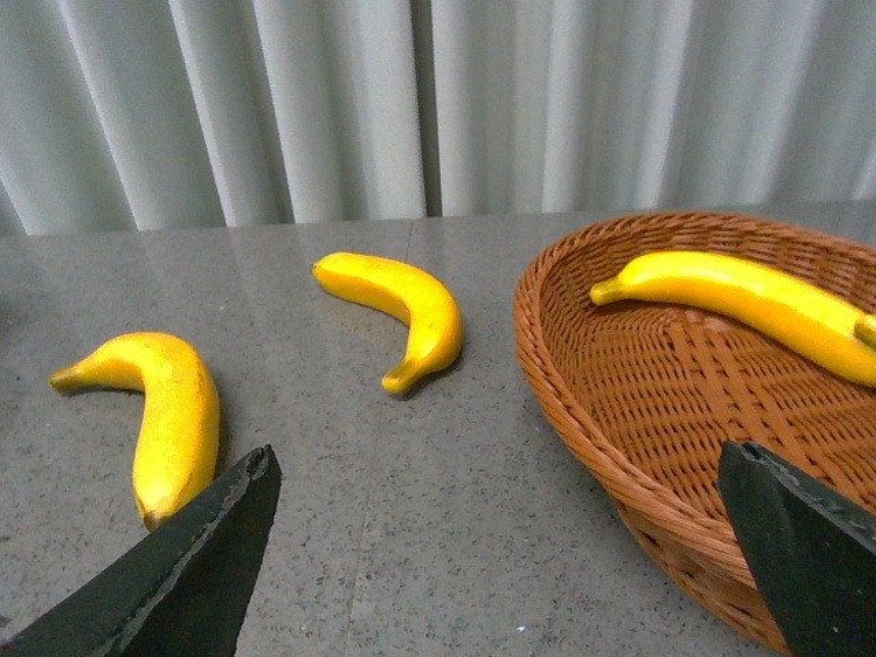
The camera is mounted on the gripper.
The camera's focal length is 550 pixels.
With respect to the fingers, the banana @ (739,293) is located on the right.
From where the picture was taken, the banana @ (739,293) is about 14.4 in away.
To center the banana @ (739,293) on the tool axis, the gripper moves 7.7 in to the right and 3.5 in down.
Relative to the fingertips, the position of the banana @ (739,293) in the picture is higher.
